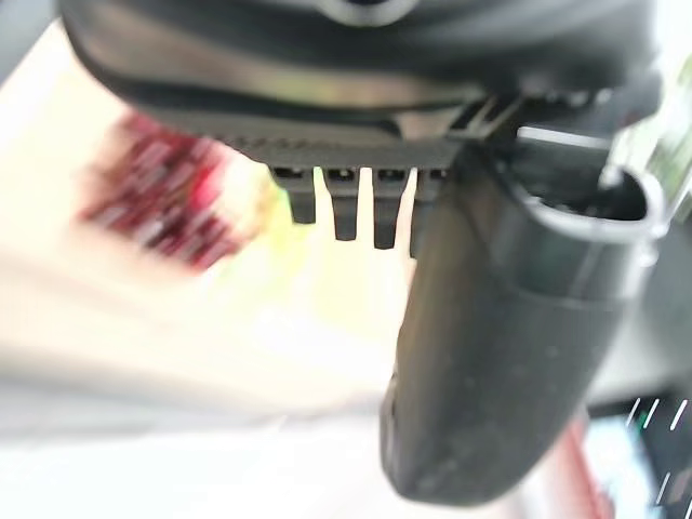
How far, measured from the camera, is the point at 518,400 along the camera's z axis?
61 mm

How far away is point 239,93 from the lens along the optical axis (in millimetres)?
47

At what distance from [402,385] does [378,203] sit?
61 mm

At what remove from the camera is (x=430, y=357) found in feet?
0.225

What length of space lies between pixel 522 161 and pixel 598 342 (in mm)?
31

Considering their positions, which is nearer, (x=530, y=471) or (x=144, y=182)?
(x=530, y=471)

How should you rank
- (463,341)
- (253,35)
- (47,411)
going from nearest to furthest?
(253,35)
(463,341)
(47,411)

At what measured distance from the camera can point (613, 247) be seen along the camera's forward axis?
1.79 inches

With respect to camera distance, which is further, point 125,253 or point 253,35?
point 125,253

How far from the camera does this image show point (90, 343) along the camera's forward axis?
20.4 centimetres

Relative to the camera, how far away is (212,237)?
288mm

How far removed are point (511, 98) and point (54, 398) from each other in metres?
0.334

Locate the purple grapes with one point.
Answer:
[160, 201]

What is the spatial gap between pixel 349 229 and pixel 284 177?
0.135ft

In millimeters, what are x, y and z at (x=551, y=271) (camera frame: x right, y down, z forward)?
(28, 0, 47)

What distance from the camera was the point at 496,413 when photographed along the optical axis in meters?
0.064

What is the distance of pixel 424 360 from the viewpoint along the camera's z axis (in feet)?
0.231

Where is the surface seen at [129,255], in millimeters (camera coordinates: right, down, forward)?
(-179, -11, 252)
